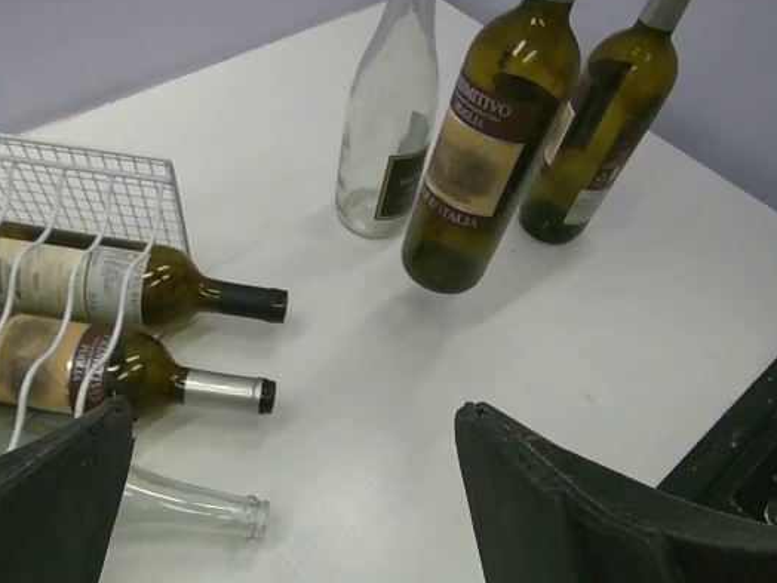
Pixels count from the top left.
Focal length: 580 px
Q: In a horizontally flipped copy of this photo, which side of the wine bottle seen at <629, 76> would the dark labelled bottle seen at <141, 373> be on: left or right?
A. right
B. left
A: A. right
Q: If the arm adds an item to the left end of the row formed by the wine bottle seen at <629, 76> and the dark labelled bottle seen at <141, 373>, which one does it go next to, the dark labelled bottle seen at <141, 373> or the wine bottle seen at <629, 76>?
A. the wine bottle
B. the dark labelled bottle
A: B. the dark labelled bottle
